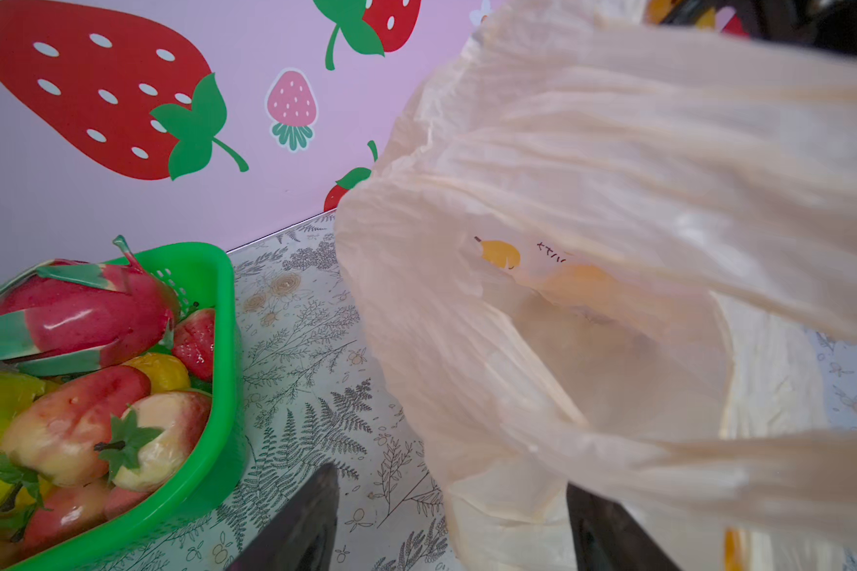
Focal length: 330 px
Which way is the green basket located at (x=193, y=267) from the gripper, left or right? left
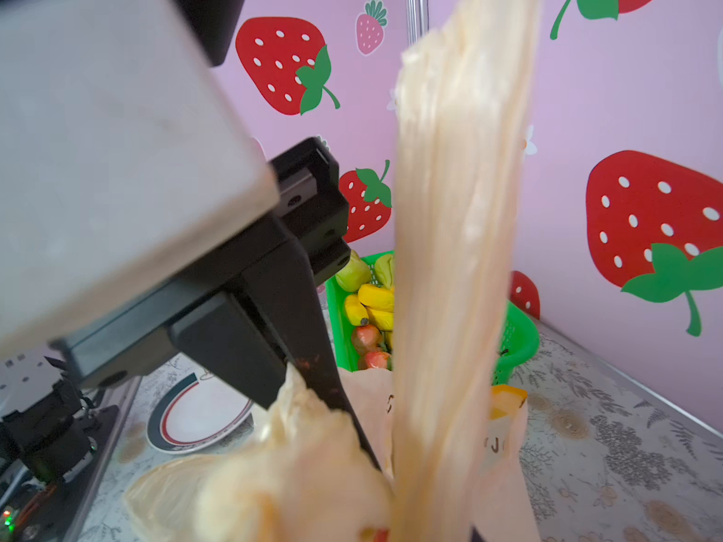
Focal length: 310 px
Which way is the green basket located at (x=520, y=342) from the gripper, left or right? right
